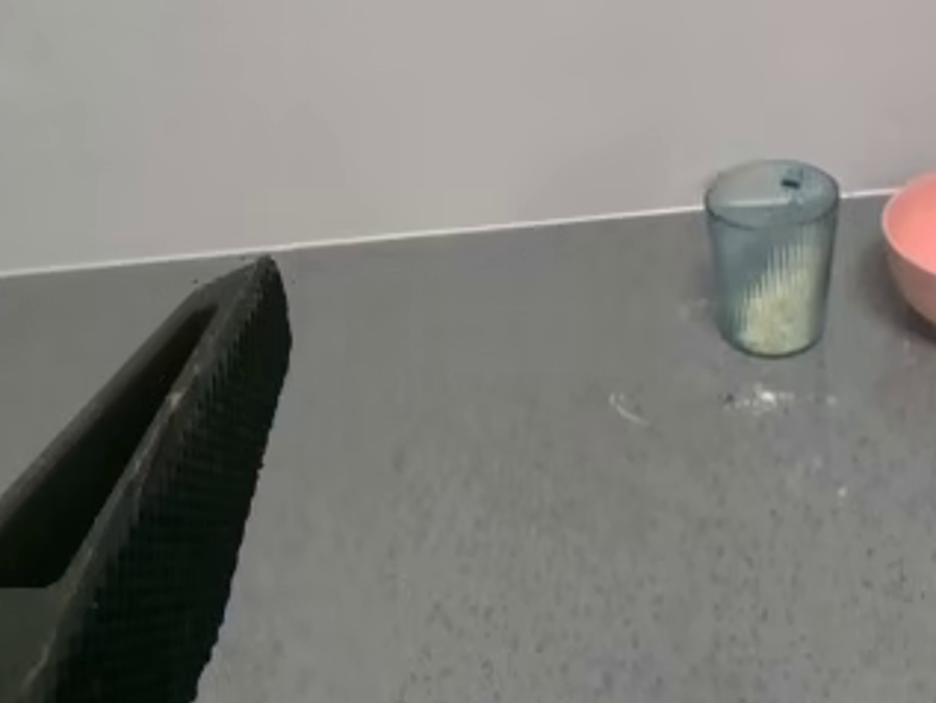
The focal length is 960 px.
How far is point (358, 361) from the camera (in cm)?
71.3
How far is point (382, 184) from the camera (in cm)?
82.2
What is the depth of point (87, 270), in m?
0.879
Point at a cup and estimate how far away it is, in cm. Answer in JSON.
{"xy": [772, 258], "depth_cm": 59.4}
